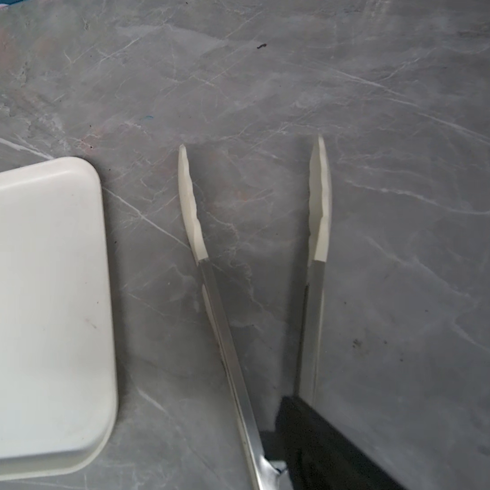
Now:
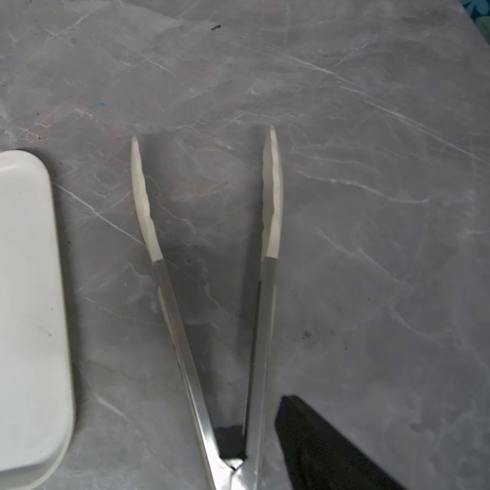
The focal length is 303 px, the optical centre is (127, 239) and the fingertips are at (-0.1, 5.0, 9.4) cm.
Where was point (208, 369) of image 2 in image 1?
[251, 371]
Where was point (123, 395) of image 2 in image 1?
[164, 391]
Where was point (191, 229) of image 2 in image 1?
[235, 233]
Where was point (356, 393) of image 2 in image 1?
[413, 408]
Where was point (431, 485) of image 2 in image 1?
out of view
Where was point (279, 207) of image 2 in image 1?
[328, 211]
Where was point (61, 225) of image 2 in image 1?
[109, 226]
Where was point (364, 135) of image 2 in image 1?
[418, 146]
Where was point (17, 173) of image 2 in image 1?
[70, 177]
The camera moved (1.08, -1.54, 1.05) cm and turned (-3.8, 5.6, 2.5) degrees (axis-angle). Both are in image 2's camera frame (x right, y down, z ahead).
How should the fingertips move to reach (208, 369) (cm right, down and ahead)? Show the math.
Match in image 1: (251, 371)
Lens distortion: small
With the camera's turn undone = (251, 371) rotated by (3.8, -5.6, -2.5) degrees = (220, 339)
Parallax in y = 339 - 369 = -30 px
Pixels from centre = 339 - 239 = 100 px
Depth = (focal length * move down - pixels from centre * move ahead) / parallax = (303 * (-1.54) - 100 * 1.05) / (-30) = (-466.62 - 105) / (-30) = -571.62 / (-30) = 19.1 cm
Right of the camera ~ 5.1 cm
Down from the camera ~ 7.7 cm
Offset = (right, down, depth) - fingertips = (5.1, 7.7, 19.1) - (-0.1, 5.0, 9.4) = (5.2, 2.7, 9.7) cm
Between the fingers? no
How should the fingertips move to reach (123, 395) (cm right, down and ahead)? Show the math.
Match in image 1: (164, 391)
Lens distortion: small
With the camera's turn undone = (164, 391) rotated by (3.8, -5.6, -2.5) degrees = (139, 364)
Parallax in y = 364 - 395 = -31 px
Pixels from centre = 364 - 239 = 125 px
Depth = (focal length * move down - pixels from centre * move ahead) / parallax = (303 * (-1.54) - 125 * 1.05) / (-31) = (-466.62 - 131.25) / (-31) = -597.87 / (-31) = 19.3 cm
Right of the camera ~ -0.3 cm
Down from the camera ~ 9.4 cm
Offset = (right, down, depth) - fingertips = (-0.3, 9.4, 19.3) - (-0.1, 5.0, 9.4) = (-0.2, 4.4, 9.9) cm
Between the fingers? no
